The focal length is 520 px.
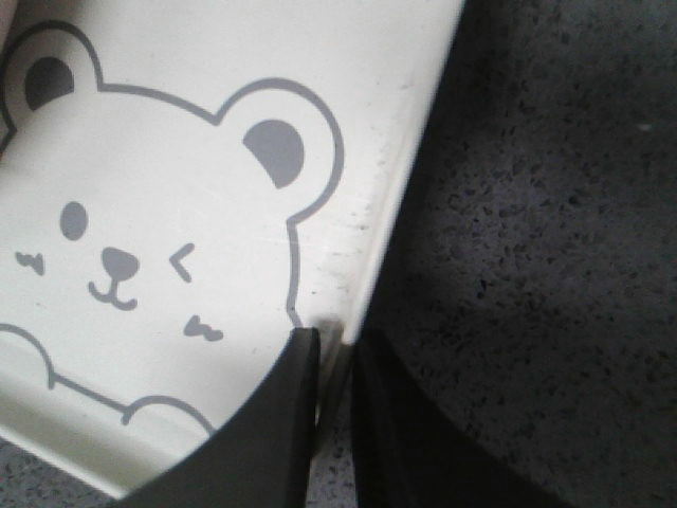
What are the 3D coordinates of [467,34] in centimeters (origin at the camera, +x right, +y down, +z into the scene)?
(3.1, -4.9, 12.8)

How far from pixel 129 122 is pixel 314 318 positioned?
7.7 cm

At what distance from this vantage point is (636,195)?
0.12m

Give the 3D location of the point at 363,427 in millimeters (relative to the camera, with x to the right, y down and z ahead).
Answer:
(4, 28, 77)

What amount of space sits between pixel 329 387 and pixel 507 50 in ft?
0.29

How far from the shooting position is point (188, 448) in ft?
0.49

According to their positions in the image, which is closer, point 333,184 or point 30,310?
point 333,184

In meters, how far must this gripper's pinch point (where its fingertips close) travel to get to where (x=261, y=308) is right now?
0.03

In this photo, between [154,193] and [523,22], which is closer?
[523,22]

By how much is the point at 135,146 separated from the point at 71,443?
3.53 inches

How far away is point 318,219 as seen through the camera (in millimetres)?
138

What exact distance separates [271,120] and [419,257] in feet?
0.18

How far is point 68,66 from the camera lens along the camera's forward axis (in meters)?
0.15

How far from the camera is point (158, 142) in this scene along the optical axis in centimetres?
14.8

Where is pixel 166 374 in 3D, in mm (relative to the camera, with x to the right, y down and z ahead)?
(-50, 40, 152)

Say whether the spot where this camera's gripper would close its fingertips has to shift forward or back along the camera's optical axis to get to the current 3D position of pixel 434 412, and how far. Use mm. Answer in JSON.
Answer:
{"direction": "back", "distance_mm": 39}

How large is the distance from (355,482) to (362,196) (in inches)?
2.82

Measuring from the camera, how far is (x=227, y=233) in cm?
14.5

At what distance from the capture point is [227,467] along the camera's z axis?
0.07 meters

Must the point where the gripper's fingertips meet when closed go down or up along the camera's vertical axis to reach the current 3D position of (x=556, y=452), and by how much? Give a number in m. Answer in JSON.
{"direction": "down", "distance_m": 0.023}

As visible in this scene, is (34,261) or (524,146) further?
(34,261)

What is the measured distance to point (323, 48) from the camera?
13.3 cm

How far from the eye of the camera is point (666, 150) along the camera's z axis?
0.12 m

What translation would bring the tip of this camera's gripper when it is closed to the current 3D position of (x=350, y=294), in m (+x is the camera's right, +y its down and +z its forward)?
(0.003, -0.014, 0.017)

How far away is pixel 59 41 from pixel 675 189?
16.7cm
